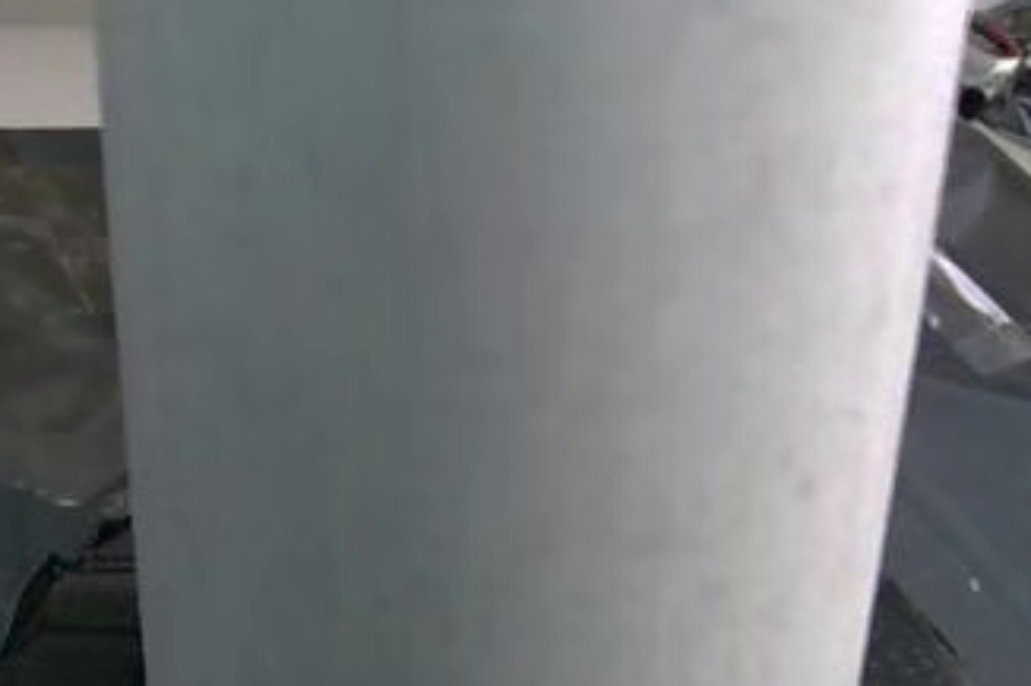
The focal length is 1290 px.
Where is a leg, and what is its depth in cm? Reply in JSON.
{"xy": [517, 384], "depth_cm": 5.0}
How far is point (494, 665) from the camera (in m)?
0.052
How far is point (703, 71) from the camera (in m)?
0.049
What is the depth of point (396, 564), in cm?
5.1
